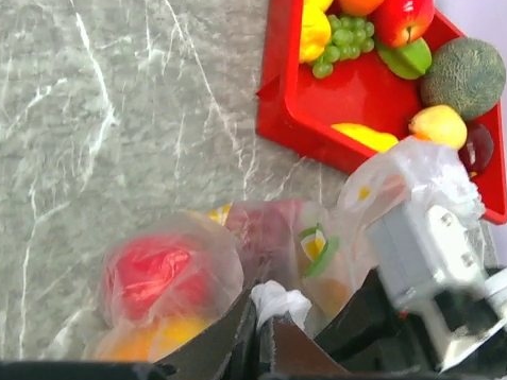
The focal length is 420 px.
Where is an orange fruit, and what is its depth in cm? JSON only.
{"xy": [352, 3], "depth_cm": 50.9}
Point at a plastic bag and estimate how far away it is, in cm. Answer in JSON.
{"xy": [172, 279], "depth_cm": 29.4}
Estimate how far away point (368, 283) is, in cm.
22.3
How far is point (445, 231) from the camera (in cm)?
17.4
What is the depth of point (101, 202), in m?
0.353
